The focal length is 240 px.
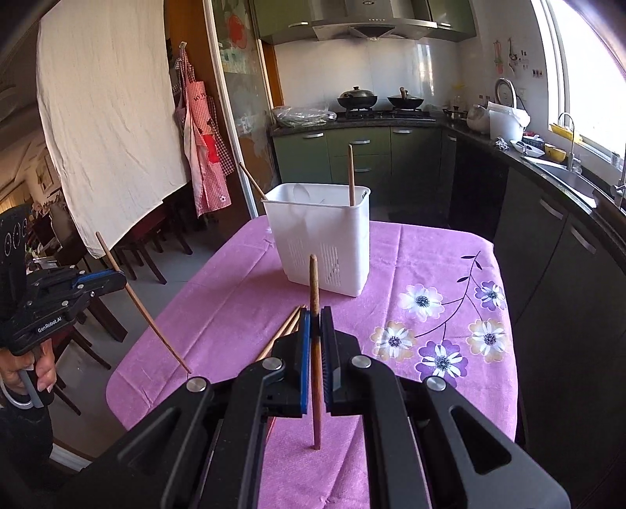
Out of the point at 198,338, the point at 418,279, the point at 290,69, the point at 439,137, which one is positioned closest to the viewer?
the point at 198,338

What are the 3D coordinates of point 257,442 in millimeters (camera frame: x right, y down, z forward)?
(-14, 49, 49)

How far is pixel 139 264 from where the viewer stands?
6.404 feet

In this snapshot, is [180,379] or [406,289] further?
[406,289]

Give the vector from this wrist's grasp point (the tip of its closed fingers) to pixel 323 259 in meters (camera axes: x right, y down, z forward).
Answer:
(0.016, -0.035, 0.212)

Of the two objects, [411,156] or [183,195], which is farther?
[183,195]

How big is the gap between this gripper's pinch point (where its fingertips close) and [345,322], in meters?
0.218

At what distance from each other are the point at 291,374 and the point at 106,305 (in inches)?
92.34

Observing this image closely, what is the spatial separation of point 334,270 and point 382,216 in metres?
1.710

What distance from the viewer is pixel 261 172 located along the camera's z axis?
1541 mm

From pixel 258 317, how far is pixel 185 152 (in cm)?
118.8

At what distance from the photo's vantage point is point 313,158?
172.1 centimetres

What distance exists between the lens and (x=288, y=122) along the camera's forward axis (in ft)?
5.313

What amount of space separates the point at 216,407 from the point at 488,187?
4.350 ft

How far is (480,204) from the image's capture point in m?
1.049

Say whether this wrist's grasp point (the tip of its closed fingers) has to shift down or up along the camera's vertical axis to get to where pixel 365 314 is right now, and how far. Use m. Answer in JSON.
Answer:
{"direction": "down", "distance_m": 0.045}

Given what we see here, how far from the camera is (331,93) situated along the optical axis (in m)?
1.784

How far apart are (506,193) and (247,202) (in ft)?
4.482

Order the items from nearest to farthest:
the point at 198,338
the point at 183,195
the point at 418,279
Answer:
the point at 198,338 < the point at 418,279 < the point at 183,195

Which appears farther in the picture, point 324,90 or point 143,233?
point 324,90

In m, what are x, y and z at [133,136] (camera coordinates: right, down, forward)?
(-0.811, -0.556, 0.770)

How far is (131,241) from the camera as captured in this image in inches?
56.16

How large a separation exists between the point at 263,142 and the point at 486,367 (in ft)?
5.688

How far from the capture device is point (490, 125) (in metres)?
0.886

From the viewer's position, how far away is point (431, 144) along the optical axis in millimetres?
1483

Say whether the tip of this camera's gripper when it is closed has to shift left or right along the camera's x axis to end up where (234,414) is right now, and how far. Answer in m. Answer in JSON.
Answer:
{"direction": "left", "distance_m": 0.023}

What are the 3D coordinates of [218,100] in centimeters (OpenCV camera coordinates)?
(-48.9, -83.8, 100.7)
